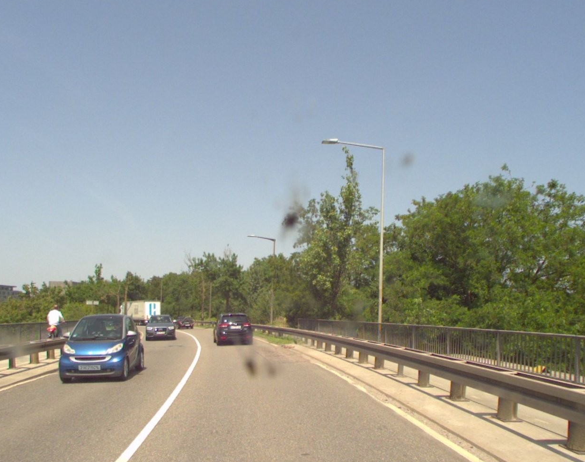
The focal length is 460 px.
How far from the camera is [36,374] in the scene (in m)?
10.5

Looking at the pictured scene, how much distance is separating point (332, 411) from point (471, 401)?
2.14 metres

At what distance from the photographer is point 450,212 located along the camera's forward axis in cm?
2128

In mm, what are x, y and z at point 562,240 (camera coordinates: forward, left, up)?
(20647, -11515, -510)

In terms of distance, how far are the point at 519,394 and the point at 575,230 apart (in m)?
17.5

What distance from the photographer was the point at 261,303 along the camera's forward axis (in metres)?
53.7

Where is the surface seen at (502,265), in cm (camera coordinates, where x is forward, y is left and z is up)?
(2283, -1006, -174)

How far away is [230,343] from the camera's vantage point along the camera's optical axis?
2277 centimetres

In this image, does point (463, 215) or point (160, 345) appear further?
point (463, 215)

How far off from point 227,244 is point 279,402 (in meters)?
42.1

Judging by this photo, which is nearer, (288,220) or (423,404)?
(423,404)

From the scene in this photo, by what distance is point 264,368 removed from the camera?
39.1 ft

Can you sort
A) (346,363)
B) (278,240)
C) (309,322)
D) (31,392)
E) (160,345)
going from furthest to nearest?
(278,240) > (309,322) > (160,345) > (346,363) > (31,392)

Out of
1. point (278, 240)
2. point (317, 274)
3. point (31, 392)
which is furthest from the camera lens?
point (278, 240)

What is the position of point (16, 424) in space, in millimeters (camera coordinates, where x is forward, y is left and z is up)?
(5799, 3834, -2621)

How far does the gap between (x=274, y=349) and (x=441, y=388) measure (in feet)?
36.4

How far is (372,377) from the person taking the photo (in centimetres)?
972

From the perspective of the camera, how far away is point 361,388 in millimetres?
8571

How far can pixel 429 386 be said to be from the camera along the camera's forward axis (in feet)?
27.1

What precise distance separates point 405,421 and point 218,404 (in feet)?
9.72

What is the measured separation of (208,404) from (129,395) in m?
1.83

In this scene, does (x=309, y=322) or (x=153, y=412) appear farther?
(x=309, y=322)

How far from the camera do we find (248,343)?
22619mm
